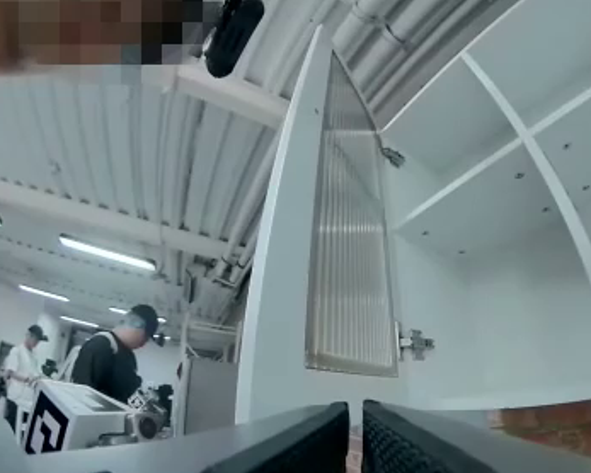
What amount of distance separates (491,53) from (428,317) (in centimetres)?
57.2

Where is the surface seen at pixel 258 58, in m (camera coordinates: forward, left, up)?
(1.439, 0.262, 1.058)

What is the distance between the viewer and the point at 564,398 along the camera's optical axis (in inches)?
4.59

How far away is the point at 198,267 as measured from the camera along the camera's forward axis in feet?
11.547

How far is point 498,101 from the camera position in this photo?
0.965ft

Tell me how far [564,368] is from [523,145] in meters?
0.394

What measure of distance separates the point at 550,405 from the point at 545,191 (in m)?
0.420

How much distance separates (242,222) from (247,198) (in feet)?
0.871

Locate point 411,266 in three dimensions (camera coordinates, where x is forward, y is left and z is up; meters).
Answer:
(0.427, -0.207, -0.052)

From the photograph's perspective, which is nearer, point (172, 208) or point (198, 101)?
point (198, 101)

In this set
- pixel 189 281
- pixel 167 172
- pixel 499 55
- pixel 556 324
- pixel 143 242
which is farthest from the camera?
pixel 189 281

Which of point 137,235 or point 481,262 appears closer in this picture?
point 481,262

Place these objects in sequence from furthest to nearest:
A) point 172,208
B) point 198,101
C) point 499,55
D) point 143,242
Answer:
1. point 143,242
2. point 172,208
3. point 198,101
4. point 499,55

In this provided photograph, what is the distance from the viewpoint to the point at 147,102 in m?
1.727

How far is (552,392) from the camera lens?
12.9 centimetres

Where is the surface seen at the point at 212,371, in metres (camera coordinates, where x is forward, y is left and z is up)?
(1.996, 0.738, -1.098)

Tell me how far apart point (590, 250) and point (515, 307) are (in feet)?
1.049

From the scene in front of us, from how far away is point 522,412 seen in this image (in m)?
0.317

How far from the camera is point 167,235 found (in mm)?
2943

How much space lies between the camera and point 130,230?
2.815 metres

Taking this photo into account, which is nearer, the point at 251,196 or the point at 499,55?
the point at 499,55

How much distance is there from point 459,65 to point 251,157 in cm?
180.7

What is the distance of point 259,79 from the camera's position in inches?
61.27
